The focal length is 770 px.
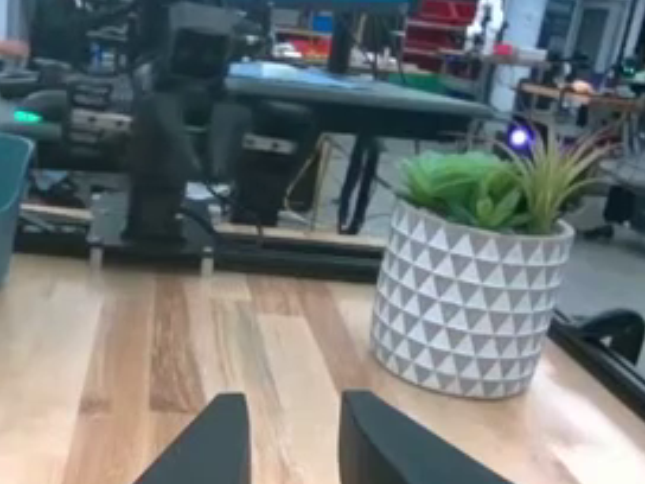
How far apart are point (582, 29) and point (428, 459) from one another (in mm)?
5719

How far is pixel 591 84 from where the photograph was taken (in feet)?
17.388

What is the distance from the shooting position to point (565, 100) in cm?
518.2

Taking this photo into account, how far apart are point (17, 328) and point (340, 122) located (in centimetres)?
78.8

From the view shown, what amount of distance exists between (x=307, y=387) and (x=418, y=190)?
16.7cm

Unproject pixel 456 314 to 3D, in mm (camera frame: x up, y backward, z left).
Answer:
(-52, -556, -92)

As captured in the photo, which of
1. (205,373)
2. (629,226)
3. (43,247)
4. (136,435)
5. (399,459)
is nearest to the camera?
(399,459)

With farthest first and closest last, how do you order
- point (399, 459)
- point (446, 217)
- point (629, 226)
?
point (629, 226) > point (446, 217) > point (399, 459)

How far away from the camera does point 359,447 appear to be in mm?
91

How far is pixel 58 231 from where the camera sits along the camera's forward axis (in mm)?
734

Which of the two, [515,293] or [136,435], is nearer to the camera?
[136,435]

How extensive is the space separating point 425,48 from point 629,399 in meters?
4.839

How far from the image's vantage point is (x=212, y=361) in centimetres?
56.1

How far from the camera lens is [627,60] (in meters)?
5.214

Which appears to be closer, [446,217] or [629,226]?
[446,217]

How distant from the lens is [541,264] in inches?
21.79

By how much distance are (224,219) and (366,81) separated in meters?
0.676

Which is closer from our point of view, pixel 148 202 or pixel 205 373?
pixel 205 373

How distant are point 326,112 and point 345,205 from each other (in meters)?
0.516

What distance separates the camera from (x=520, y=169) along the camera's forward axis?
57.8 cm

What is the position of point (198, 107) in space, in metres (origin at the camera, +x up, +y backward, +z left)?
(0.099, -0.572, 0.094)

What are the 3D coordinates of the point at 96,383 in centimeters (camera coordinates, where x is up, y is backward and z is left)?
(-9.4, -49.7, 15.2)

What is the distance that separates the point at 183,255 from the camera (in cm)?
74.3
